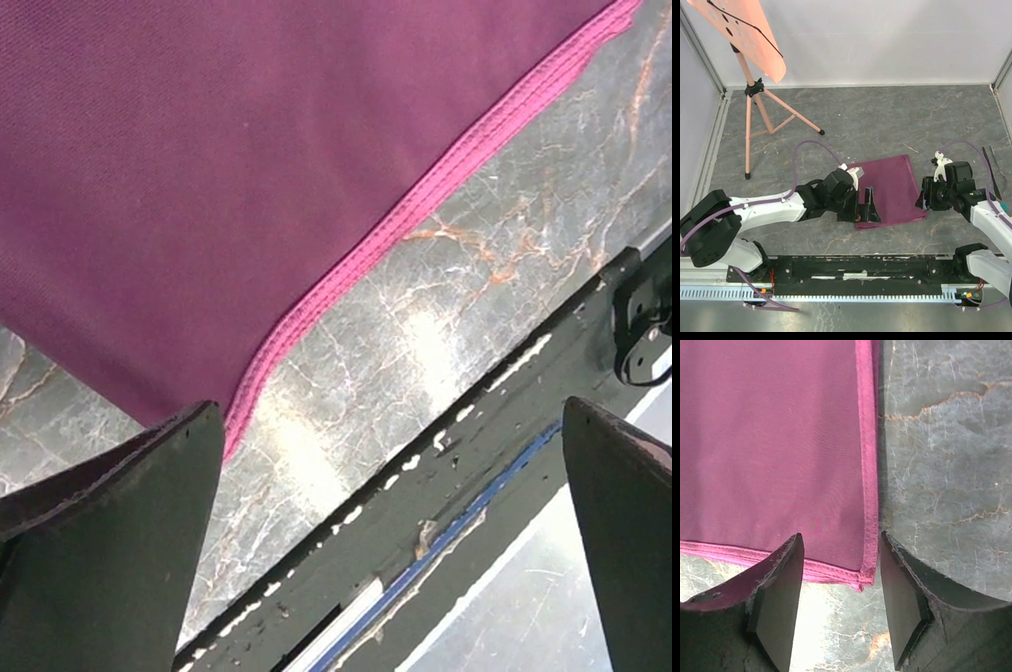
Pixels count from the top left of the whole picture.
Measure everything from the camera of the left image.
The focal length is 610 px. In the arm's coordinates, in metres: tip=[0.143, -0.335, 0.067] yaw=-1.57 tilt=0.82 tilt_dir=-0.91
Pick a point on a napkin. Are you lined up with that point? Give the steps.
Napkin: at (144, 168)
Spot straight below the gripper: (278, 346)
Offset right in the image ≈ -0.031 m
Offset up in the image ≈ 0.056 m
Image right, in the arm's axes = (cos(yaw), sin(yaw)) = (cos(-1.57), sin(-1.57)) = (0.001, -1.000)
Image up, in the arm's axes = (-sin(yaw), cos(yaw)) = (1.000, 0.001)
Move = offset right × image right + offset up × image up = -0.031 × (0.001, -1.000) + 0.056 × (1.000, 0.001) = (0.056, 0.031) m
Target = tip + move = (0.143, -0.335) + (0.056, 0.031) = (0.199, -0.304) m
Distance to move = √(0.056² + 0.031²) = 0.064 m
Lined up (within 0.02 m)? 0.064 ≥ 0.02, so no
